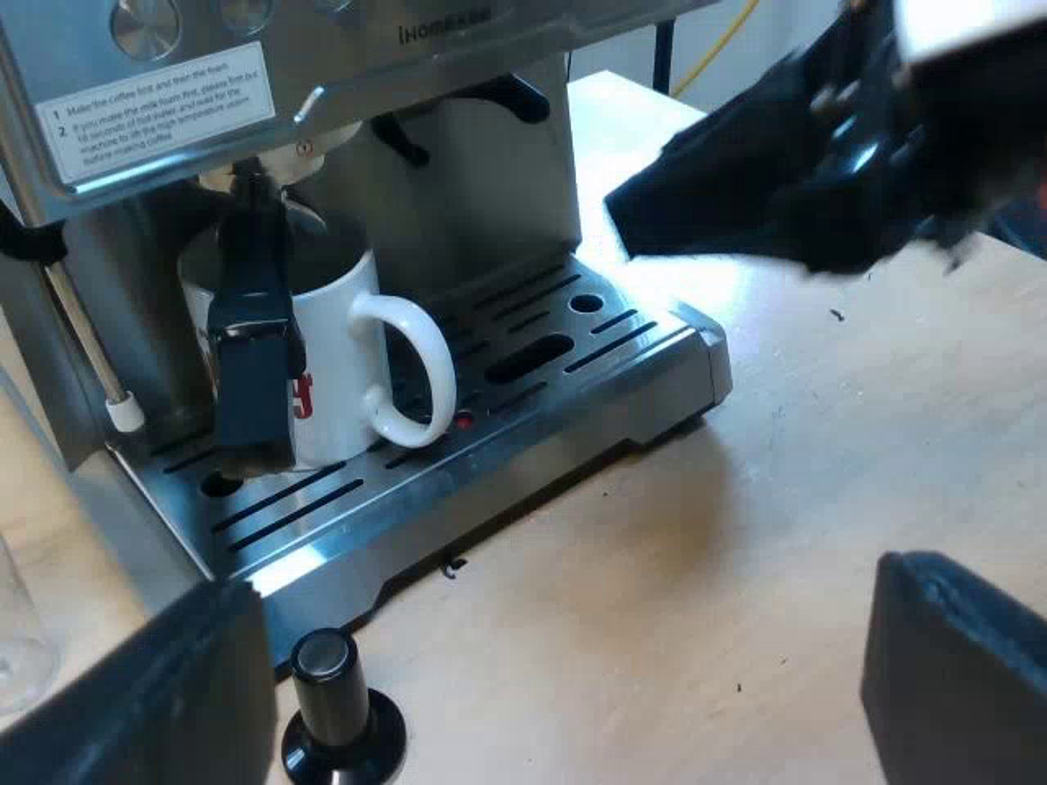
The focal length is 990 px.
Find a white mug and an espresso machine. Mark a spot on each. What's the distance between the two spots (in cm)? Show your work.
White mug: pixel (344, 391), depth ≈ 43.6 cm
Espresso machine: pixel (139, 102), depth ≈ 29.3 cm
Offset across the image ≈ 8.7 cm
Depth offset = 43.6 - 29.3 = 14.3 cm
Straight-line distance = √(offset across the image² + depth offset²) = √(8.7² + 14.3²) = 16.7 cm
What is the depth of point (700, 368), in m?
0.54
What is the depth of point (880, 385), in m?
0.59
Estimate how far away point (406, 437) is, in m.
0.45
